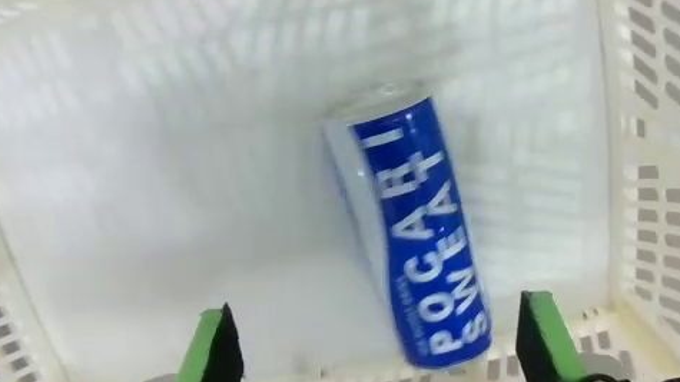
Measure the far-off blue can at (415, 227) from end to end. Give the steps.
Real span ≈ 13.4 cm
Opposite edges: (371, 93), (459, 362)
Apparent span = √((459 − 371)² + (362 − 93)²) = 283 px
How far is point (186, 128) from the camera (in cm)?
24.8
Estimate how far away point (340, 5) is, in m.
0.23
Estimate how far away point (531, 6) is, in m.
0.23
